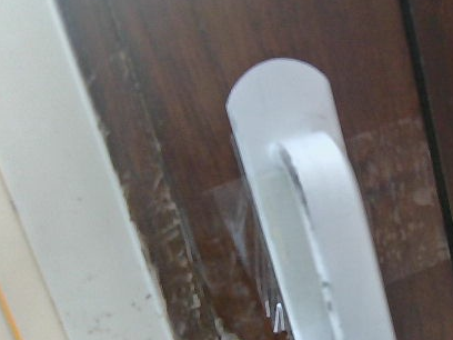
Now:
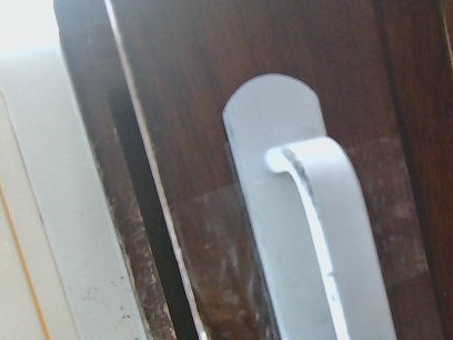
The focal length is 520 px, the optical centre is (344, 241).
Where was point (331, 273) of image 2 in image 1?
moved
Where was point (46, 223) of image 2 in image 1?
[22, 216]
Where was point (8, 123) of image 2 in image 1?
out of view
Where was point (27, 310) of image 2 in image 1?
out of view
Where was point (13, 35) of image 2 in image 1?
out of view
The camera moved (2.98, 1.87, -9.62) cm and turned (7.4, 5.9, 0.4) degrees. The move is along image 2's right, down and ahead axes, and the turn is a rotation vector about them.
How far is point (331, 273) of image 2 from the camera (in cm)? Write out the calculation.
Same point in image 1: it moved, so can't triangulate
Depth by eye ~ 12.3 cm
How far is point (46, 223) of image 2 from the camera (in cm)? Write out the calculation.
Same point in image 1: (22, 216)
Lens distortion: small
With the camera's turn undone = (22, 216) rotated by (-7.4, -5.9, -0.4) degrees = (-58, 287)
Parallax in x = -58 - 46 = -104 px
Pixels from centre = -58 - 344 = -402 px
Depth = (focal length * move right - pixels from centre * move ahead) / parallax = (520 * 2.98 - (-402) * (-9.62)) / (-104) = (1549.6 - 3867.24) / (-104) = -2317.64 / (-104) = 22.3 cm
